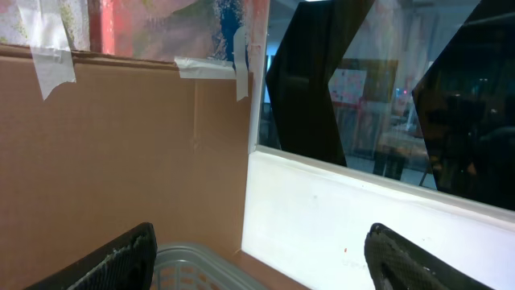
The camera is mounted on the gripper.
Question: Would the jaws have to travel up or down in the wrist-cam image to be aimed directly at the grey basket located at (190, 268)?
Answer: down

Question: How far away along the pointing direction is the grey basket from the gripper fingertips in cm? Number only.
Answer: 25.6

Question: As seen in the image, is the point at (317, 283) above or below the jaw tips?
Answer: below

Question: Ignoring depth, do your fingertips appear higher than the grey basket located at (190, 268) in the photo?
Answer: yes

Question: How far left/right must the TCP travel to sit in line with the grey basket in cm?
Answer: 12.6 left

